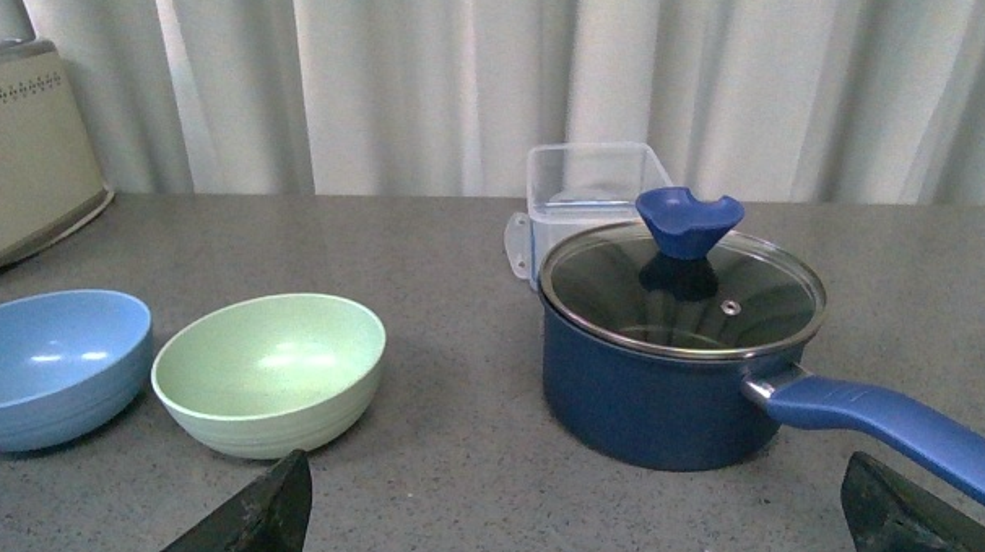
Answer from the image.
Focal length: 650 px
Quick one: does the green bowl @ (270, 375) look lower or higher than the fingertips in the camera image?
Higher.
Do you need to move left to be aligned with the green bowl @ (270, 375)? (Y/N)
Y.
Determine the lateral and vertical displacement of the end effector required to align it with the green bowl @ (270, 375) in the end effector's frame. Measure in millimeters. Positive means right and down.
-171, 179
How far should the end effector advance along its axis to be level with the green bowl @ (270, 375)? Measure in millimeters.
282
